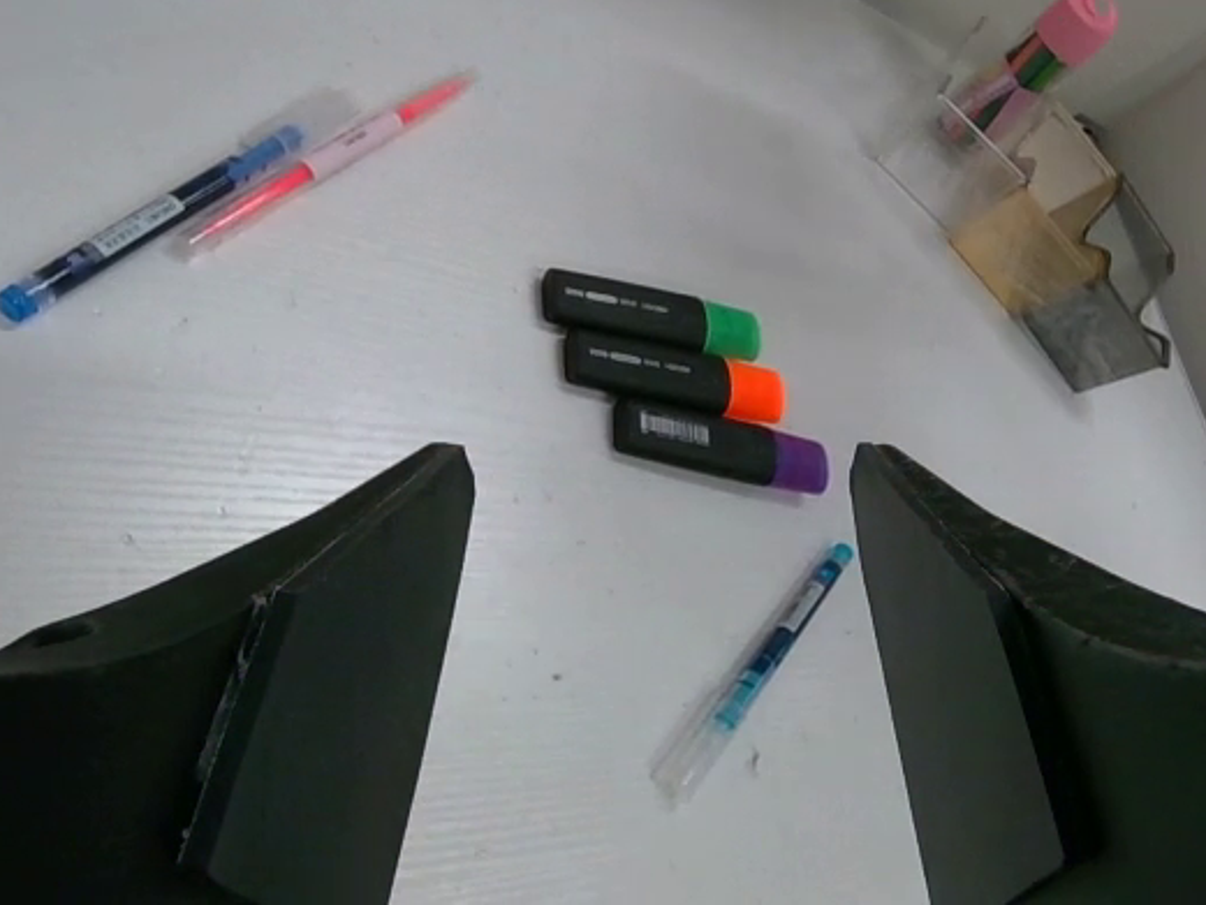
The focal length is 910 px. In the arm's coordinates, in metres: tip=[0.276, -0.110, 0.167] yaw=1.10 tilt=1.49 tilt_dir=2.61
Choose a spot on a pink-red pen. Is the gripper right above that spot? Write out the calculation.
Pink-red pen: at (376, 130)
Going straight down, the gripper lands at: (335, 670)
Offset right in the picture: about -0.029 m (as if seen from straight overhead; perspective puts the point's pixel right of the landing spot)
Offset up in the picture: about 0.192 m
Picture right, in the arm's axes = (cos(yaw), sin(yaw)) = (cos(1.10), sin(1.10)) = (0.454, 0.891)
Picture up, in the arm's axes = (-sin(yaw), cos(yaw)) = (-0.891, 0.454)
Move = offset right * picture right + offset up * picture up = -0.029 * (0.454, 0.891) + 0.192 * (-0.891, 0.454) = (-0.184, 0.061) m
Target = tip + move = (0.276, -0.110) + (-0.184, 0.061) = (0.092, -0.049) m
Length of the move = sqrt((-0.184)^2 + 0.061^2) = 0.194 m
Lined up (within 0.02 m)? 0.194 >= 0.02, so no
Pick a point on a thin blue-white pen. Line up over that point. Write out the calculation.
Thin blue-white pen: at (695, 753)
Going straight down, the gripper lands at: (335, 670)
Offset right in the picture: about 0.131 m
Offset up in the picture: about -0.008 m
Picture right, in the arm's axes = (cos(yaw), sin(yaw)) = (cos(1.10), sin(1.10)) = (0.454, 0.891)
Picture up, in the arm's axes = (-sin(yaw), cos(yaw)) = (-0.891, 0.454)
Move = offset right * picture right + offset up * picture up = 0.131 * (0.454, 0.891) + (-0.008) * (-0.891, 0.454) = (0.067, 0.113) m
Target = tip + move = (0.276, -0.110) + (0.067, 0.113) = (0.343, 0.003) m
Length of the move = sqrt(0.067^2 + 0.113^2) = 0.131 m
Lined up before the move (within 0.02 m)? 0.131 >= 0.02, so no
